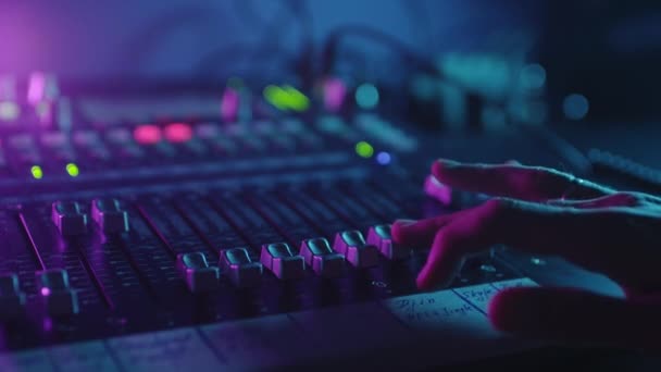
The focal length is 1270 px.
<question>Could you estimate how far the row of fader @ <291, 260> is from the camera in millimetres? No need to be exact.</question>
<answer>About 575 millimetres.</answer>
